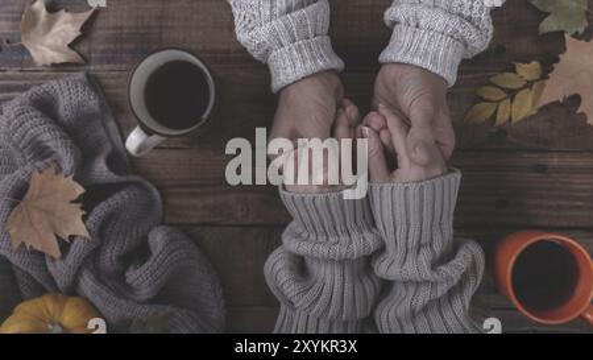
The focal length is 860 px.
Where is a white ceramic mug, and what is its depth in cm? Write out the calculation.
Pixel: (141, 111)
Endpoints: (136, 156), (182, 50)
Size in the image = sqrt((182 - 136)^2 + (156 - 50)^2) = 116 px
Actual size: about 11.5 cm
Depth = focal length * actual size / size in the image = 860 * 11.5 / 116 = 85.3 cm
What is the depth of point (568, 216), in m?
0.929
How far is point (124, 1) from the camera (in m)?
0.937
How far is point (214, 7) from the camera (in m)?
0.936
